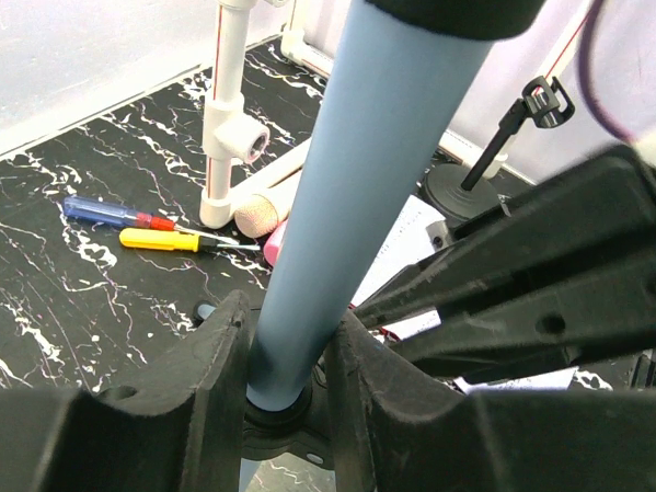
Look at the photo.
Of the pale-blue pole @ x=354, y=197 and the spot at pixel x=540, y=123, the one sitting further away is the spot at pixel x=540, y=123.
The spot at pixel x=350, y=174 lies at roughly 3 inches from the camera.
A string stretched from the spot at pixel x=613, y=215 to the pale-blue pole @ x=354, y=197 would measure 4 inches.
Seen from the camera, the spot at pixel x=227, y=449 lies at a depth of 4 inches.
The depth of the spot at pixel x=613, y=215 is 6 inches.
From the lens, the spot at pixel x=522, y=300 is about 6 inches away.
